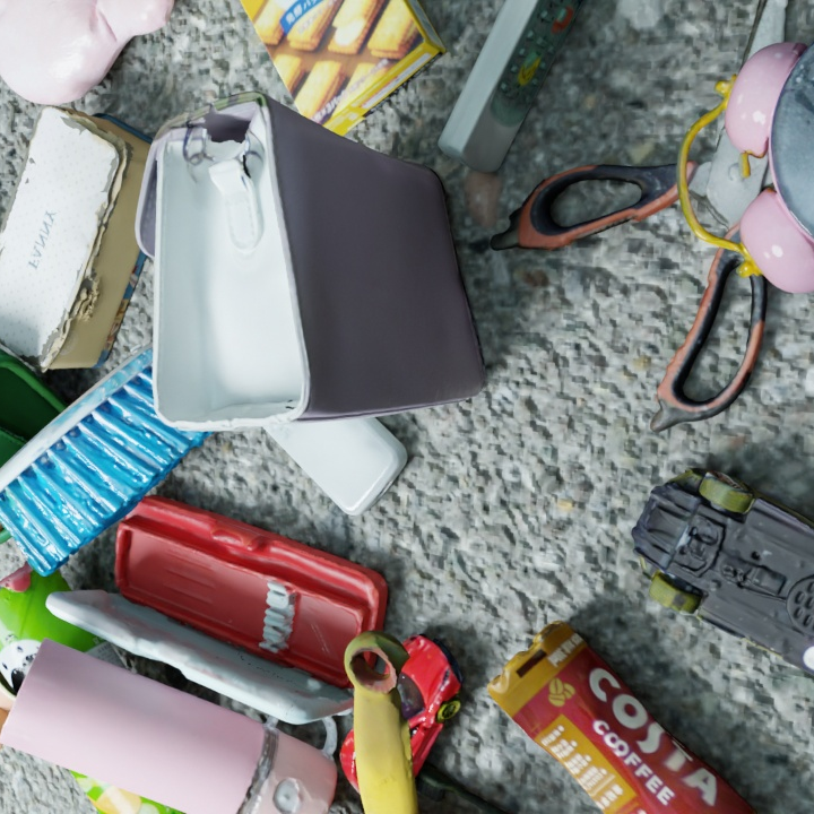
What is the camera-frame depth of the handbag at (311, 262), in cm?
52.8
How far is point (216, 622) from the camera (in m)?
0.594
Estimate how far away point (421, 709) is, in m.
0.594
